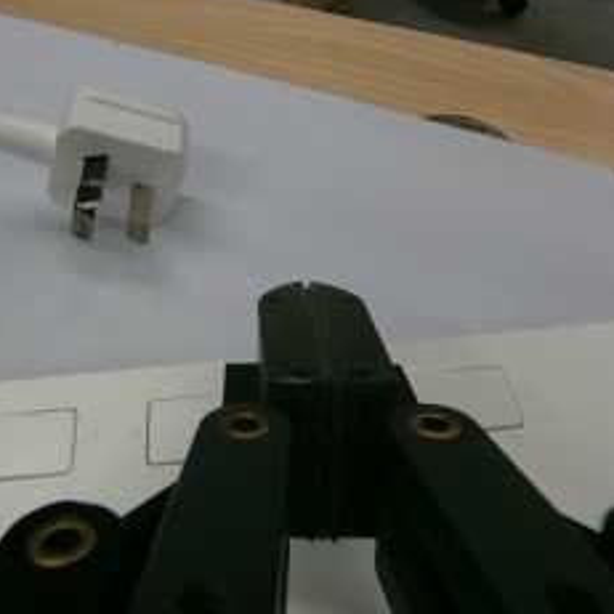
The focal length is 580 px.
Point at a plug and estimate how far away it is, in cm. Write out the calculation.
Position in the image: (118, 166)
Edge pixels: (55, 157), (182, 183)
Apparent size = √((182 − 55)² + (183 − 157)²) = 130 px
Real size ≈ 3.5 cm
Depth = focal length × real size ÷ apparent size = 580 × 3.5 ÷ 130 = 15.6 cm
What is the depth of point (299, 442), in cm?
7.8
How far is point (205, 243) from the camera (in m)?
0.178
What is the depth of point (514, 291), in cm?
16.3
